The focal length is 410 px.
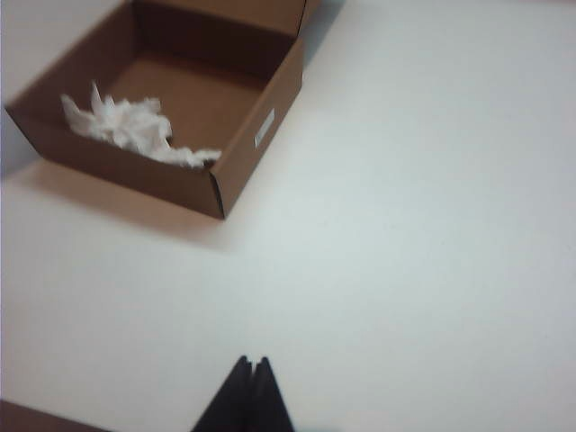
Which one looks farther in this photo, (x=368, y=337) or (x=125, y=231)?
(x=125, y=231)

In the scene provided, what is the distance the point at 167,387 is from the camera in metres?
0.284

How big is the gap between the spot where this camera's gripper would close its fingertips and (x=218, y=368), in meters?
0.212

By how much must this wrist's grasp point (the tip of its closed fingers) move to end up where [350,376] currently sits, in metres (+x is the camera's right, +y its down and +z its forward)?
(0.049, 0.076, 0.191)

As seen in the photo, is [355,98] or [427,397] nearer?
[427,397]

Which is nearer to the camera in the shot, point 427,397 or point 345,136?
point 427,397

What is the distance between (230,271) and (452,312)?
0.573 ft

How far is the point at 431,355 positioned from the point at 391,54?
34.5 cm

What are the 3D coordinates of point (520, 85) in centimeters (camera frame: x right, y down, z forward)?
(24.9, -14.2, 45.0)

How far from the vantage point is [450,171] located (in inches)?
15.21

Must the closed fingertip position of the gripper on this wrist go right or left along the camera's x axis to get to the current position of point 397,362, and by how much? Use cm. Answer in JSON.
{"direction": "right", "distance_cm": 8.3}

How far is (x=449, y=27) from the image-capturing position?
0.508 metres

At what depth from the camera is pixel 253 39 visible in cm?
42.0

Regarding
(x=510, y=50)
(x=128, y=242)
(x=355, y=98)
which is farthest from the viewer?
(x=510, y=50)

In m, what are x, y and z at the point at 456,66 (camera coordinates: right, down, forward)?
(0.186, -0.169, 0.468)

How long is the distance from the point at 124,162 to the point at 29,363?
0.538 feet

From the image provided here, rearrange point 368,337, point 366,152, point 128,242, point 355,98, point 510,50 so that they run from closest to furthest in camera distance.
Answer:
point 368,337
point 128,242
point 366,152
point 355,98
point 510,50

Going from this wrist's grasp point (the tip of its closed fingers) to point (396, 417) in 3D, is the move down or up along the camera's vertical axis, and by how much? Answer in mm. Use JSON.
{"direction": "down", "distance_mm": 97}

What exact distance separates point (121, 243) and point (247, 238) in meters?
0.105

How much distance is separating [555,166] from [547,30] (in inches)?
8.94

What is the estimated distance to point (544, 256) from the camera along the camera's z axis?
1.103ft

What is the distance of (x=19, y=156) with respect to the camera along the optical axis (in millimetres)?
399

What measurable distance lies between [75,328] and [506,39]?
1.792 ft

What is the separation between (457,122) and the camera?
0.420m

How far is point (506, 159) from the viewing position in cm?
39.3

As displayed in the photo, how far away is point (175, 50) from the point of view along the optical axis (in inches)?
18.56

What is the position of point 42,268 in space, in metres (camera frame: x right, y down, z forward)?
(-0.204, 0.044, 0.335)
